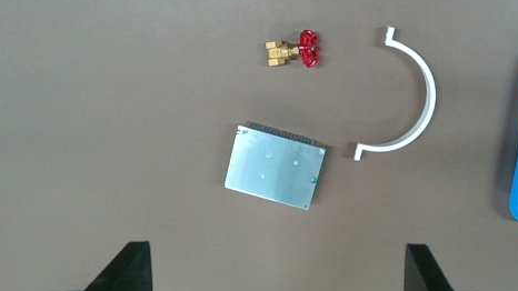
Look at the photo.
Where along the depth axis is the red handwheel, counting from the camera? A rough figure will do. around 23 in
Must the jaws be moved left so they line up with the red handwheel? Reply YES or NO. NO
Check the wrist cam and decide if the hand goes up or down to aim at the red handwheel. up
